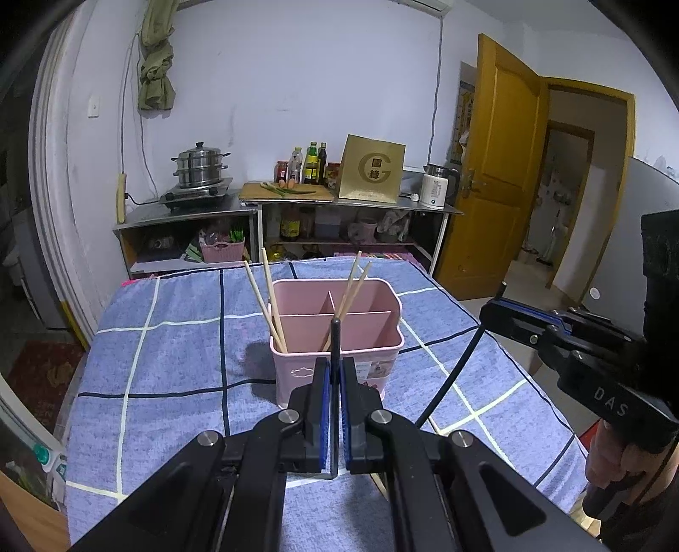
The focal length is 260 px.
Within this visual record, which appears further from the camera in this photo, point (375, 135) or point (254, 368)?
point (375, 135)

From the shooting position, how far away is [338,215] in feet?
5.00

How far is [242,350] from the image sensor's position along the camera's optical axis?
0.39m

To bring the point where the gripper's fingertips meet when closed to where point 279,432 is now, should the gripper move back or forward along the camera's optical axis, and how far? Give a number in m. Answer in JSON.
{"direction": "back", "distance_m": 0.058}

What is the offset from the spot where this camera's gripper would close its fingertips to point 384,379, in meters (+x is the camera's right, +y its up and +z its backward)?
(0.061, -0.068, -0.182)

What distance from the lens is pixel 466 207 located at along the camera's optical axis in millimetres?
1394

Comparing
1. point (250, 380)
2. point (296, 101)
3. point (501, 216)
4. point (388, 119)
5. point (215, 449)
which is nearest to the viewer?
point (215, 449)

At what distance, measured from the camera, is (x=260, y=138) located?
49.98 inches

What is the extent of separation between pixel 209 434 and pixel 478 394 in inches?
15.85

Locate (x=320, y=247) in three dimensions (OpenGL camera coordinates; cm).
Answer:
(-10.1, 31.5, -164.6)

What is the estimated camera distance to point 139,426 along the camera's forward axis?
23.8 centimetres

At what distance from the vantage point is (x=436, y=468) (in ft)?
0.20

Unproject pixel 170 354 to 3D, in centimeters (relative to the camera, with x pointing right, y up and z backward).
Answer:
(-26.7, -9.2, -35.2)

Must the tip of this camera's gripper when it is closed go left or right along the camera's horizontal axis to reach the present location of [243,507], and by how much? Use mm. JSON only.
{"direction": "left", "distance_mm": 21}

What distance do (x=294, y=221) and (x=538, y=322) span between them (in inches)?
58.39

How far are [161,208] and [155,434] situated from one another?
3.923 ft

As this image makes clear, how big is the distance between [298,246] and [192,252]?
686mm

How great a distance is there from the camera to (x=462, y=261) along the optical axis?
5.364ft

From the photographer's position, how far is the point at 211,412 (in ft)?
0.94

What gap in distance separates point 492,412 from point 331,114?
5.275 feet

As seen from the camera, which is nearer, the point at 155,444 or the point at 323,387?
the point at 323,387

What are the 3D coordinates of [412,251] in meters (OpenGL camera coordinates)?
(0.517, 0.311, -1.711)

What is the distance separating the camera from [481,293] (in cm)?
191.9

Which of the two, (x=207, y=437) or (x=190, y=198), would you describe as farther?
(x=190, y=198)

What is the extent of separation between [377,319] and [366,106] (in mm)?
1543

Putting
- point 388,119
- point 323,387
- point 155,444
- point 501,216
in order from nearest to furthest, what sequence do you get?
point 323,387, point 155,444, point 388,119, point 501,216

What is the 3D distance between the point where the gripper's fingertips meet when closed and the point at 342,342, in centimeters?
18.9
